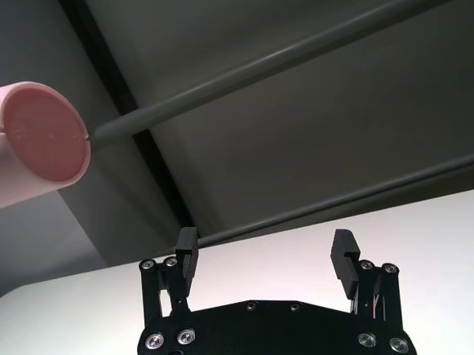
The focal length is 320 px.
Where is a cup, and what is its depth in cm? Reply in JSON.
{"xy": [30, 153], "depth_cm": 15.0}
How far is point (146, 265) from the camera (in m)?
0.146
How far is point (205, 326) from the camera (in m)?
0.110
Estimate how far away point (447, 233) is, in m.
0.350
